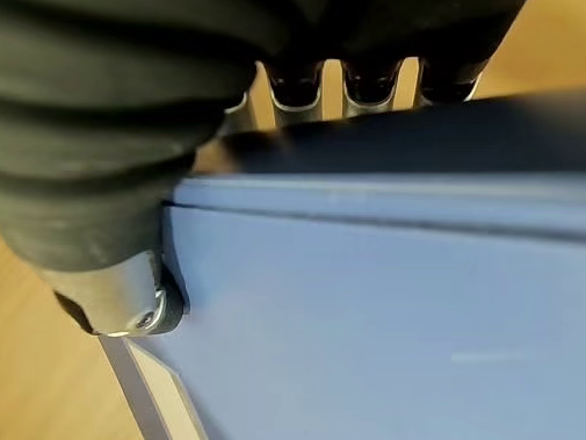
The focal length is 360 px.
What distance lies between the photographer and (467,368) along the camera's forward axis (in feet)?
0.174

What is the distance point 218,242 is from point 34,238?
0.035m

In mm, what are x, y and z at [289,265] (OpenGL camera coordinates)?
(-1, -8, -65)

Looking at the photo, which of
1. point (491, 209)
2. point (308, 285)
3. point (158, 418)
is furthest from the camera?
point (158, 418)

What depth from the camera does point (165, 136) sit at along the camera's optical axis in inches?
2.53

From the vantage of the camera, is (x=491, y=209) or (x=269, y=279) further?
(x=269, y=279)

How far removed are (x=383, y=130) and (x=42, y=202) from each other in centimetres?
6.2

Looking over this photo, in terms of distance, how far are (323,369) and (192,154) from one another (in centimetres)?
5.1

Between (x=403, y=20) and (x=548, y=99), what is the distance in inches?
1.13

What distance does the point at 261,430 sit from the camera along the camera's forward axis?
9.8cm

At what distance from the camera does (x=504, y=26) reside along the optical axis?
77 mm

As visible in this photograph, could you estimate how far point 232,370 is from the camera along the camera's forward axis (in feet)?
0.301

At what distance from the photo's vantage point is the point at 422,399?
59 millimetres

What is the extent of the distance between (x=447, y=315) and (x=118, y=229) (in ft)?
0.201

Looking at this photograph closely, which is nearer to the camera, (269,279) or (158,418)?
(269,279)

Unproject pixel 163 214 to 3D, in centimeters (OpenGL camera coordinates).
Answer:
(-2.9, 0.1, -8.1)

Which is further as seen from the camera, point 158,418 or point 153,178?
point 158,418

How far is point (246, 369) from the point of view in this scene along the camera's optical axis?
0.087 metres

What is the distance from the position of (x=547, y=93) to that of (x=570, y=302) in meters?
0.043

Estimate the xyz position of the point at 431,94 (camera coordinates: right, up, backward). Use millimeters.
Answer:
(39, 35, -107)

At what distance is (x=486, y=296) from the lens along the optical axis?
0.047 meters

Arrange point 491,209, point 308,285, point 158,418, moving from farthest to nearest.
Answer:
point 158,418, point 308,285, point 491,209

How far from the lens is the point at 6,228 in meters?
0.069
